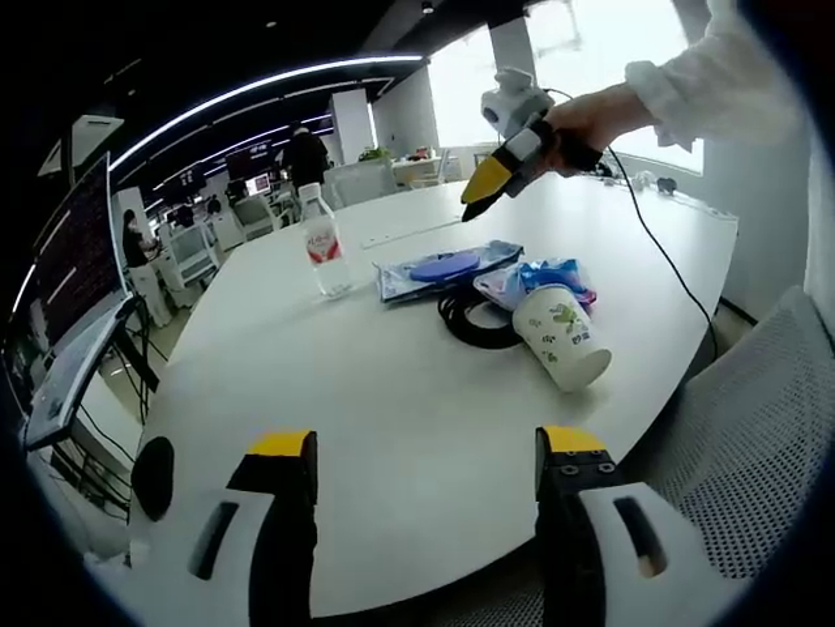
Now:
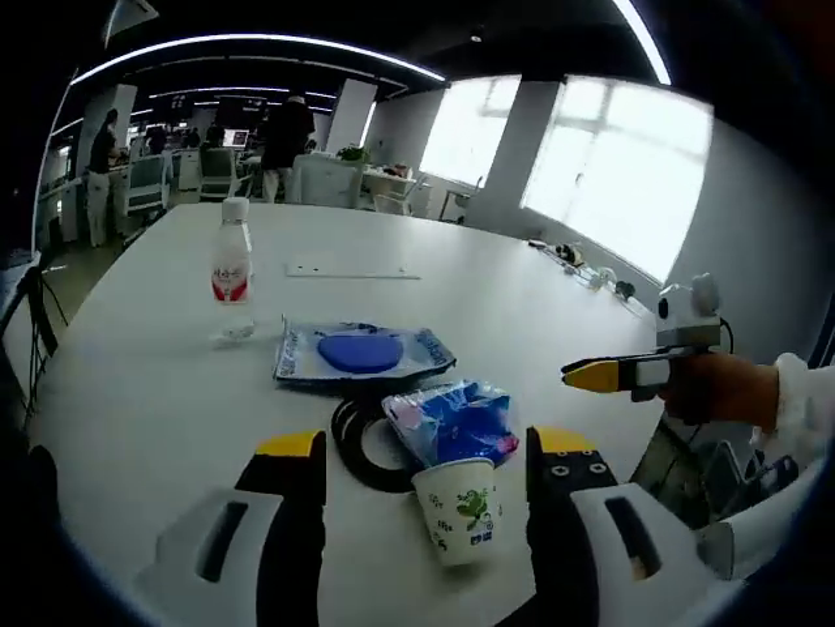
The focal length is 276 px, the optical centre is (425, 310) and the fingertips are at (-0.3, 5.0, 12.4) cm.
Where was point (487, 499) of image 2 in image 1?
[575, 310]
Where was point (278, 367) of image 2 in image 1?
[383, 293]
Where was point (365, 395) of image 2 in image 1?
[460, 292]
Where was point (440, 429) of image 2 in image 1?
[523, 280]
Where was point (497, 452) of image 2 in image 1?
[579, 302]
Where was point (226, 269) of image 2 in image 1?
[318, 235]
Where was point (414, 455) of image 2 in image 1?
[510, 310]
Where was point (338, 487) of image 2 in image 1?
[458, 355]
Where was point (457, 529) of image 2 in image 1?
[559, 336]
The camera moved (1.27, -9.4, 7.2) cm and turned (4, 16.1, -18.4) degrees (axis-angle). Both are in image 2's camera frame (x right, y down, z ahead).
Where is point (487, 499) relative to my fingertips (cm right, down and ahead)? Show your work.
Same point in image 1: (575, 310)
Lens distortion: too large to triangulate
Depth by eye ≈ 16.5 cm
Right of the camera ≈ 4.5 cm
Down from the camera ≈ 13.9 cm
From the fingertips = (right, down, depth) − fingertips = (4.5, 13.9, 16.5) − (-0.3, 5.0, 12.4) = (4.8, 8.9, 4.1) cm
Between the fingers? no
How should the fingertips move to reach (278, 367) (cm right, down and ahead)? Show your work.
Same point in image 1: (383, 293)
Lens distortion: too large to triangulate
Depth by eye ≈ 26.6 cm
Right of the camera ≈ -16.1 cm
Down from the camera ≈ 6.2 cm
From the fingertips = (right, down, depth) − fingertips = (-16.1, 6.2, 26.6) − (-0.3, 5.0, 12.4) = (-15.8, 1.2, 14.2) cm
Between the fingers? no
